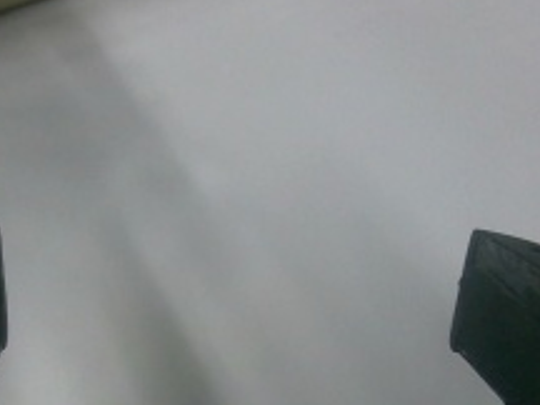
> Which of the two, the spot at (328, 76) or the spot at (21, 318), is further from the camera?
spot at (328, 76)
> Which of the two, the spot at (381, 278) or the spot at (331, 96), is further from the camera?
spot at (331, 96)
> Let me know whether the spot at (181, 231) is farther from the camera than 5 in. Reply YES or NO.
YES
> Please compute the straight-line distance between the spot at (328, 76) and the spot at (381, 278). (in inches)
4.0
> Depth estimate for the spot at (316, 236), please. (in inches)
7.8
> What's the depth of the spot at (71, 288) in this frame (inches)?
7.1
